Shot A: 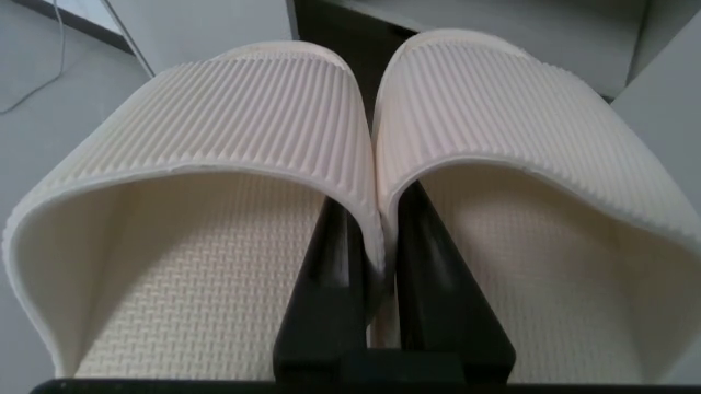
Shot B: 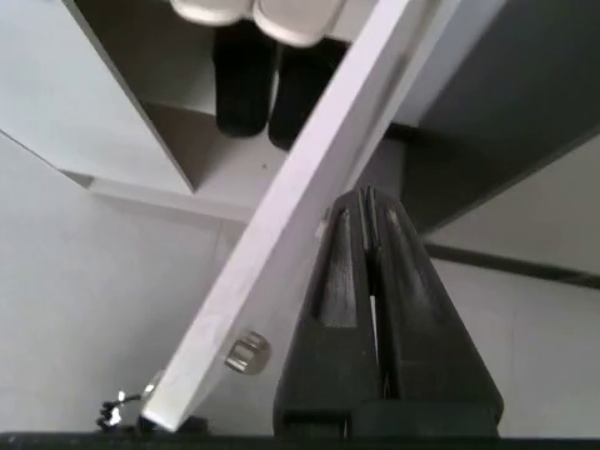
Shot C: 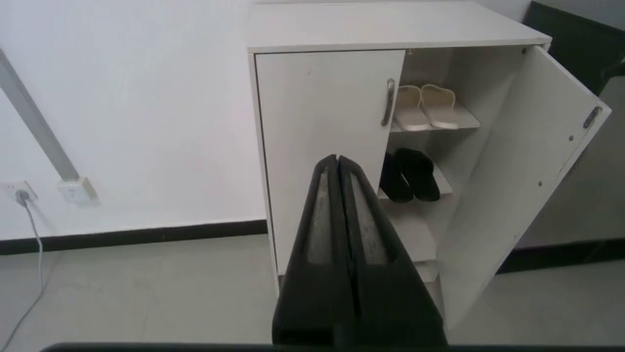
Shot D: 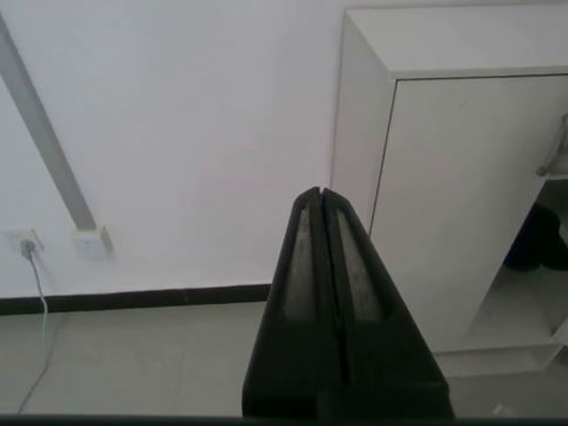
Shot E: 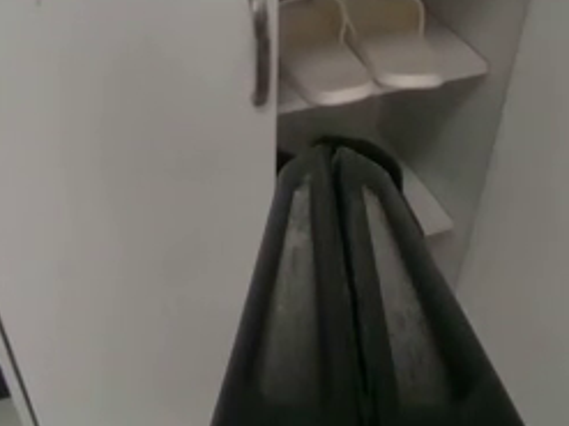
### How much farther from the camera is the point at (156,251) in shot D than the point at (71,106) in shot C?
15.7 cm

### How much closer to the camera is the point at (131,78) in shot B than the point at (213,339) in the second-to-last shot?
34.7 cm

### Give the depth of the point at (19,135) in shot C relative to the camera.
76.4 cm

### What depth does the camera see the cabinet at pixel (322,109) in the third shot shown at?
51.4 cm

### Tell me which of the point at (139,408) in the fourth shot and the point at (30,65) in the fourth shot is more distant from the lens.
the point at (139,408) in the fourth shot

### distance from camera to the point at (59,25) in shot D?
58.3 cm

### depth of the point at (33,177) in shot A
89.8 cm

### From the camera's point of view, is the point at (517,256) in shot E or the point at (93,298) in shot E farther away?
the point at (517,256) in shot E

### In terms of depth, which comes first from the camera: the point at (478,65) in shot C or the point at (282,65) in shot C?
the point at (282,65) in shot C

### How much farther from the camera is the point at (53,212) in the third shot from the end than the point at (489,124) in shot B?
37.0 cm

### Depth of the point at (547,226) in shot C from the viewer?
84.4 cm

